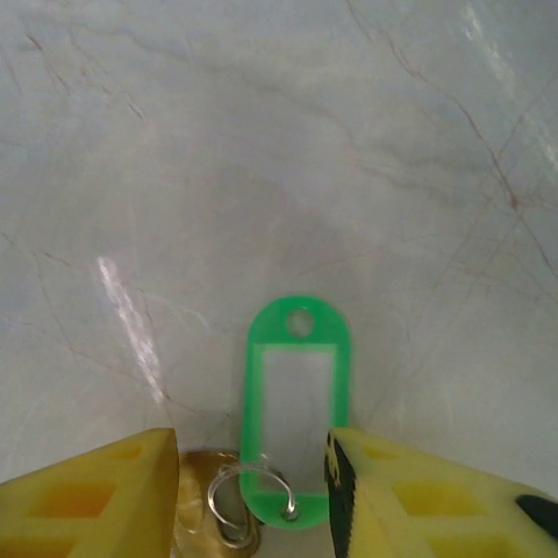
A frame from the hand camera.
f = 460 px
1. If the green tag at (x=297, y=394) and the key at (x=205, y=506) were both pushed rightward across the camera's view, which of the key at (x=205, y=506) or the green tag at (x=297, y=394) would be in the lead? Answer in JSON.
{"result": "the green tag"}
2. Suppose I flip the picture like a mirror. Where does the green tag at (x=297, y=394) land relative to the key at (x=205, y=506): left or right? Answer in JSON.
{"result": "left"}
